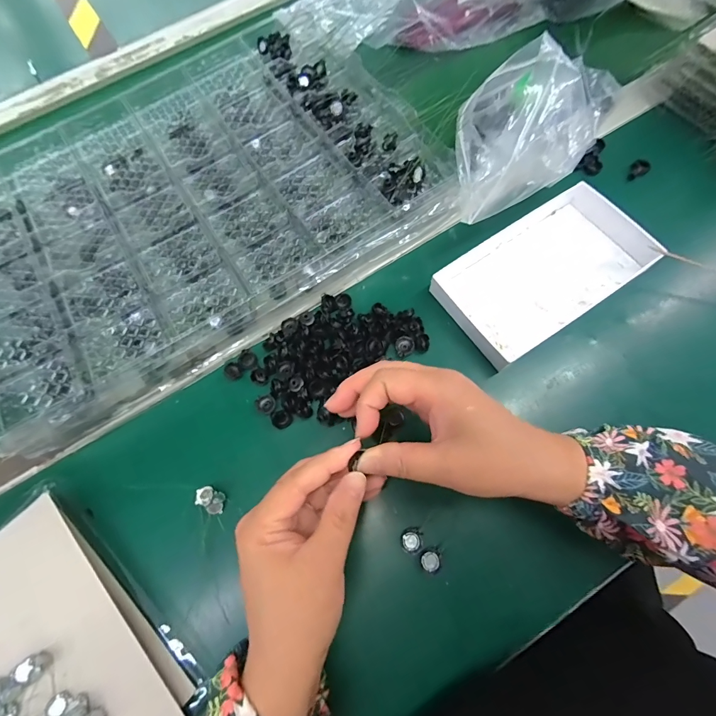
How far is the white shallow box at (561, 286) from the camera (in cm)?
32.7
